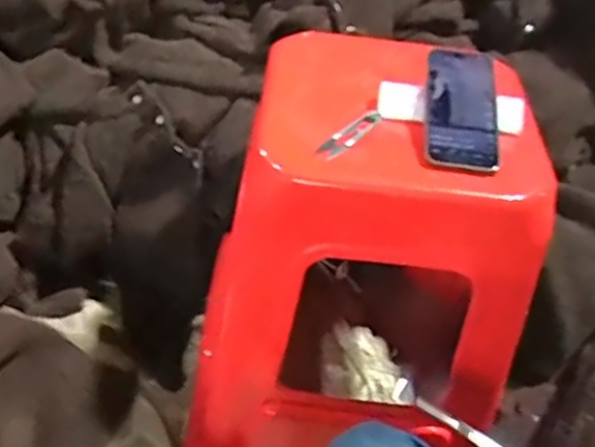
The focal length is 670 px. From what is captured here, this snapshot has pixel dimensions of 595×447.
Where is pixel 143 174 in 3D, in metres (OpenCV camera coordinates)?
(-0.235, -0.075, 1.023)

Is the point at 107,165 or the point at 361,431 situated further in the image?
the point at 107,165

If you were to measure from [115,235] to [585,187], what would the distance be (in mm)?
736

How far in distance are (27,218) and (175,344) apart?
308mm

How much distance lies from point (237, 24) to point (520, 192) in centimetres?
63.5

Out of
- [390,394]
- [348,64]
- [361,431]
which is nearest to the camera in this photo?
[361,431]

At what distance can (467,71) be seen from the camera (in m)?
0.728

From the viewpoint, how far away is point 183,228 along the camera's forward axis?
3.454ft

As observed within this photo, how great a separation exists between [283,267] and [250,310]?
102 mm

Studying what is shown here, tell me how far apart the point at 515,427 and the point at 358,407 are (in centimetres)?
21.8

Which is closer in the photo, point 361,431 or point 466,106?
point 361,431

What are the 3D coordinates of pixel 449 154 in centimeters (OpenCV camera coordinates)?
(15.2, -6.8, 66.9)

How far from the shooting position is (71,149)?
1.036 m

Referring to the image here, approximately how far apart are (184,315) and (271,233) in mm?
430

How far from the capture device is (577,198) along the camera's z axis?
104.5 centimetres

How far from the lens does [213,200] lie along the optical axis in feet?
3.414

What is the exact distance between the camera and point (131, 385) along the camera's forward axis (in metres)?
0.891

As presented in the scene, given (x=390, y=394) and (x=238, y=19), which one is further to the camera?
(x=238, y=19)

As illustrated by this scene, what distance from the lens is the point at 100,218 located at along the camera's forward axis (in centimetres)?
105.0

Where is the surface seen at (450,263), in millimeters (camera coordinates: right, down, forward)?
(157, 41, 690)

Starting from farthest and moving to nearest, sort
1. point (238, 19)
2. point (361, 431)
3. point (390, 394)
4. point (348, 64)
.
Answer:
point (238, 19), point (390, 394), point (348, 64), point (361, 431)

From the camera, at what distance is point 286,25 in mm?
1037

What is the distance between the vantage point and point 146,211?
1.049 metres
